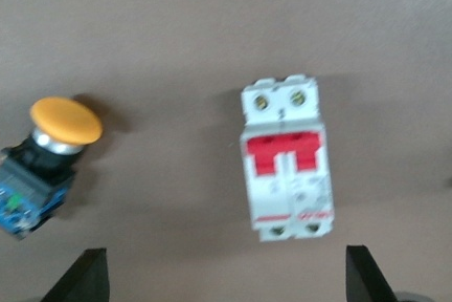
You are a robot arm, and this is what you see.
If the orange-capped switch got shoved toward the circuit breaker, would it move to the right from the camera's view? yes
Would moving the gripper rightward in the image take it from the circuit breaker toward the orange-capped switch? no
